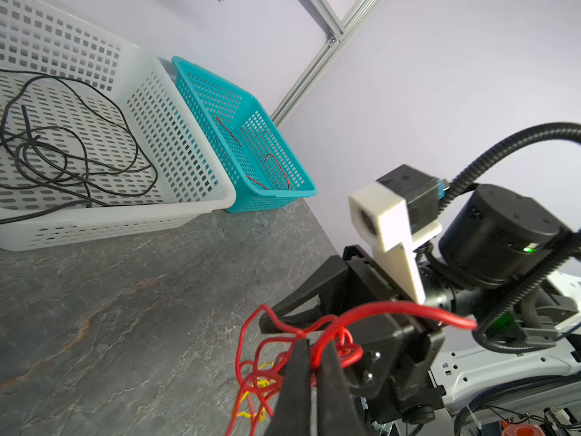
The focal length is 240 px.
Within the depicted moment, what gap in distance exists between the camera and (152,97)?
0.456 metres

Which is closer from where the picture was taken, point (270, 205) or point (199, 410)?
point (199, 410)

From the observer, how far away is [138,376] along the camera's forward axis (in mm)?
275

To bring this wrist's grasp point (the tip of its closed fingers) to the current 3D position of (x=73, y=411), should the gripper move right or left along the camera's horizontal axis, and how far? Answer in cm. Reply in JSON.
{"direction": "left", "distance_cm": 19.6}

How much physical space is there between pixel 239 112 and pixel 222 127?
2.53 inches

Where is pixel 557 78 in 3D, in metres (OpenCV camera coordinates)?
(0.602, -0.294, 0.502)

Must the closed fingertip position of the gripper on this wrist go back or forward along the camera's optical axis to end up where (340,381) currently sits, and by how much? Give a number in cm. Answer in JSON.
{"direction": "back", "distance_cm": 2.4}

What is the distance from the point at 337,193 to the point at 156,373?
65.1cm

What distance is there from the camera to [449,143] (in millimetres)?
626

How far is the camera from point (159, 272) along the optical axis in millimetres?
353

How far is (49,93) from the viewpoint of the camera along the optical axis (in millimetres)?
395

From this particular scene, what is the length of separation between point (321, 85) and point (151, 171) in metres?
0.609

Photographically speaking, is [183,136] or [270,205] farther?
[270,205]

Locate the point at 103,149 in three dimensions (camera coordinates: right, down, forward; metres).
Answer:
(-0.285, -0.098, 0.399)

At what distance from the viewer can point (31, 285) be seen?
26.4 cm

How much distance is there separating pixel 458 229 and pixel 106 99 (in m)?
0.571

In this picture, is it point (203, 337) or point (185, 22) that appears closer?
point (203, 337)

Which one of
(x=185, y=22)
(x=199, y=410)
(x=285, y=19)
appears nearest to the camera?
(x=199, y=410)

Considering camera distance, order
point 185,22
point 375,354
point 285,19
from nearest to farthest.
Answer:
1. point 375,354
2. point 185,22
3. point 285,19

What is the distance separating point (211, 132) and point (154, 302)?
29.6cm

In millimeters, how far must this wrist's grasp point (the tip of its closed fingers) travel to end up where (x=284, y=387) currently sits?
25

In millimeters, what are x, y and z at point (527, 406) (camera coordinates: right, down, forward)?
(557, 412, 538)

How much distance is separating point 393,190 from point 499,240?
97 mm

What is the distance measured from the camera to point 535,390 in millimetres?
527

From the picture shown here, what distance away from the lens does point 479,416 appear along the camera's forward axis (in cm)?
60.1

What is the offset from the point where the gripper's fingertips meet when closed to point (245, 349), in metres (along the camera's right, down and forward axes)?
(-0.071, 0.131, 0.275)

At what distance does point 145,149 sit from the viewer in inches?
17.90
